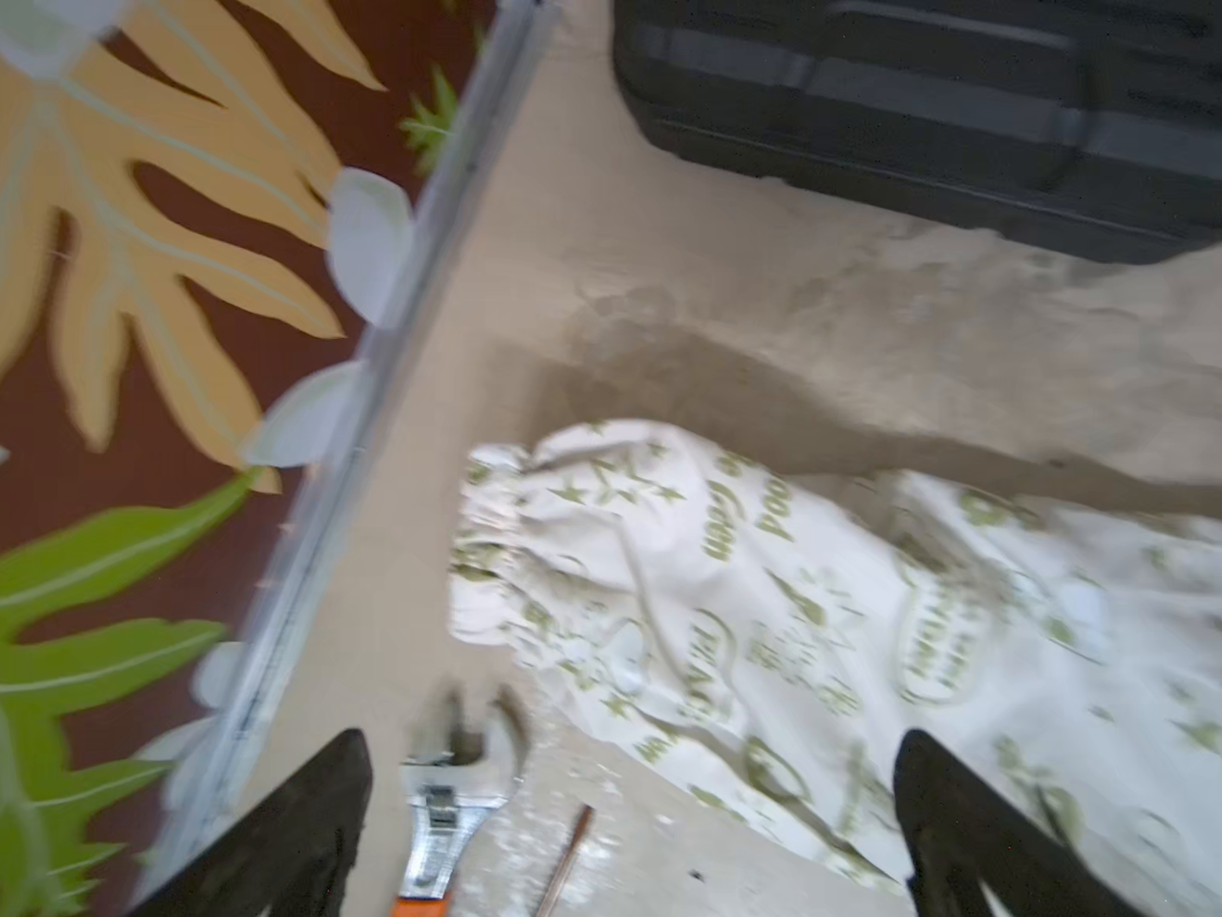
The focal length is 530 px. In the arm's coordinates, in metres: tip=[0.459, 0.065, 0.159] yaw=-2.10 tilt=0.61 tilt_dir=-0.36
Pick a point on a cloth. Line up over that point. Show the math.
Cloth: at (1146, 668)
Where the gripper would land: (665, 647)
Gap right in the picture ≈ 0.175 m
Gap up in the picture ≈ -0.009 m
Picture right, in the arm's axes = (cos(yaw), sin(yaw)) = (cos(-2.10), sin(-2.10)) = (-0.505, -0.863)
Picture up, in the arm's axes = (-sin(yaw), cos(yaw)) = (0.863, -0.505)
Move = gap right · picture right + gap up · picture up = 0.175 · (-0.505, -0.863) + (-0.009) · (0.863, -0.505) = (-0.096, -0.146) m
New position = tip + move = (0.459, 0.065) + (-0.096, -0.146) = (0.363, -0.081) m
Length of the move = √((-0.096)² + (-0.146)²) = 0.175 m
Lined up to begin with (within 0.02 m)? 0.175 ≥ 0.02, so no
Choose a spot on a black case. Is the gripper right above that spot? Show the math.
Black case: at (1109, 129)
Where the gripper would land: (665, 647)
Gap right in the picture ≈ 0.143 m
Gap up in the picture ≈ 0.154 m
Picture right, in the arm's axes = (cos(yaw), sin(yaw)) = (cos(-2.10), sin(-2.10)) = (-0.505, -0.863)
Picture up, in the arm's axes = (-sin(yaw), cos(yaw)) = (0.863, -0.505)
Move = gap right · picture right + gap up · picture up = 0.143 · (-0.505, -0.863) + 0.154 · (0.863, -0.505) = (0.061, -0.201) m
New position = tip + move = (0.459, 0.065) + (0.061, -0.201) = (0.520, -0.136) m
Length of the move = √(0.061² + (-0.201)²) = 0.210 m
Lined up (within 0.02 m)? 0.210 ≥ 0.02, so no
